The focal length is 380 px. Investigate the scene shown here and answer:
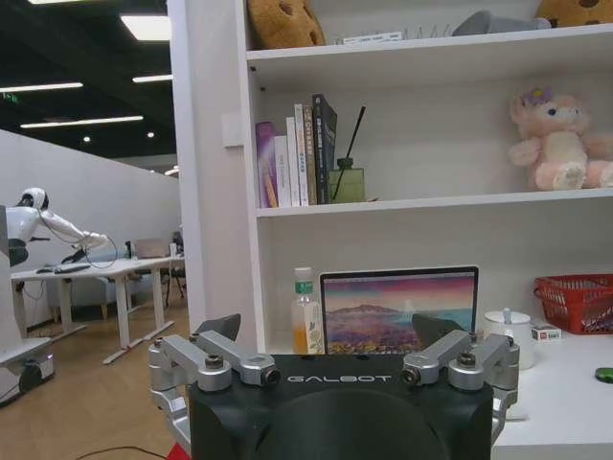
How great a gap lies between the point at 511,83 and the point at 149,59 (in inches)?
235.37

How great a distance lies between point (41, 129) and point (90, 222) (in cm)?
250.8

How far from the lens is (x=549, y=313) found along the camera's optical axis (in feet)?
3.22

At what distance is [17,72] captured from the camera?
5746mm

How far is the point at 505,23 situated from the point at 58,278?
3.46 m

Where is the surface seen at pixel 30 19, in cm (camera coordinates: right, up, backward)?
(-314.1, 242.3, -424.8)

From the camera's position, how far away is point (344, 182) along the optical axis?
0.94 m

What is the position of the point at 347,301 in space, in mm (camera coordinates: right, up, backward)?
(77, -131, -730)

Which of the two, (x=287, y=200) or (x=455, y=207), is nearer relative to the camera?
(x=287, y=200)

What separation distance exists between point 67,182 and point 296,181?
188.96 inches

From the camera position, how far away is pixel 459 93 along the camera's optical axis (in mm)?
1033

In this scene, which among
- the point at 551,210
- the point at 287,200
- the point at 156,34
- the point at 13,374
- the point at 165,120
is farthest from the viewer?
the point at 165,120

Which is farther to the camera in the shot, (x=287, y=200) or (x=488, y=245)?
(x=488, y=245)

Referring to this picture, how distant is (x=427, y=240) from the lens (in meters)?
1.06

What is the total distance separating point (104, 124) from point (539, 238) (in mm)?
6949

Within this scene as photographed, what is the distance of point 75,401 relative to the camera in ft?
7.72

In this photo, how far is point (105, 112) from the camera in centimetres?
621.2

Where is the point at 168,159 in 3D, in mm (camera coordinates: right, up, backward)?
(-2414, 1283, -6499)

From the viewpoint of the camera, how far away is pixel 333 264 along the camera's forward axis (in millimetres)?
1071

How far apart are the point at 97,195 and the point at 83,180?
10.99 inches

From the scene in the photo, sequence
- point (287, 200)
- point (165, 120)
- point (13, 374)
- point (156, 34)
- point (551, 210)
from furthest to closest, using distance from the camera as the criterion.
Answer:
1. point (165, 120)
2. point (156, 34)
3. point (13, 374)
4. point (551, 210)
5. point (287, 200)

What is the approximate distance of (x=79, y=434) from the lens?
6.478 ft

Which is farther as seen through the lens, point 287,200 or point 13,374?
point 13,374
